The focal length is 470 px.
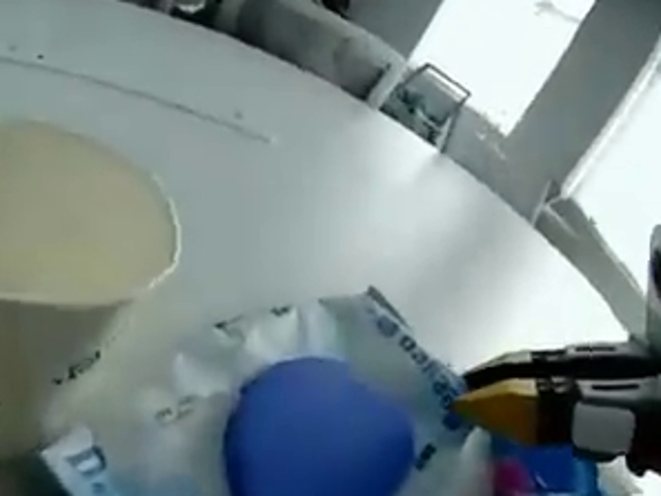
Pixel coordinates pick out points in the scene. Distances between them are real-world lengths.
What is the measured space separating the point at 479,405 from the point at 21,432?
0.200m

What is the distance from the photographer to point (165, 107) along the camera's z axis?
38.9cm

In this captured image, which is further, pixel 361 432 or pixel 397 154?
pixel 397 154

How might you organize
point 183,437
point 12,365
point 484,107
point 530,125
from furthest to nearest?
point 484,107
point 530,125
point 183,437
point 12,365

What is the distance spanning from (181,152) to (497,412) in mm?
269

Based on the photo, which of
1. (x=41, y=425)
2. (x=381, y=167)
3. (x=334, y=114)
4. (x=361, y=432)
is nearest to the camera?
(x=41, y=425)

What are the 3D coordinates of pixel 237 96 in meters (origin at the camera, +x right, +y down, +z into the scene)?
(-0.093, -0.172, 0.506)

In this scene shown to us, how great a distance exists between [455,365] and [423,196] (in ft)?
0.963

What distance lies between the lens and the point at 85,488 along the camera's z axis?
10.4 cm

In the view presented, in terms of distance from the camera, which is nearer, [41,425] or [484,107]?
[41,425]

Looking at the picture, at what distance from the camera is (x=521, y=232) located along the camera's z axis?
0.795m

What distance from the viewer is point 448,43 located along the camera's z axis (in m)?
3.735

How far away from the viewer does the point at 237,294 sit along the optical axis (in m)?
0.239

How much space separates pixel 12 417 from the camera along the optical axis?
95 millimetres

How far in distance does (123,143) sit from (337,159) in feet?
0.802

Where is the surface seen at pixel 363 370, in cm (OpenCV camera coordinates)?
(1.8, 5.9, 22.9)

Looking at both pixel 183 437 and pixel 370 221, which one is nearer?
pixel 183 437

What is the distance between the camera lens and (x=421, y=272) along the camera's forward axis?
39.1 cm

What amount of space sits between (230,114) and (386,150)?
0.860 feet

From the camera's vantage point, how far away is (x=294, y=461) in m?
0.161

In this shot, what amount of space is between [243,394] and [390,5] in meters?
4.842

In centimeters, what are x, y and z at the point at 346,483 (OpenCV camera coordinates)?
(1.0, 8.9, 16.7)

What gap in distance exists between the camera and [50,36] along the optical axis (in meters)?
0.437
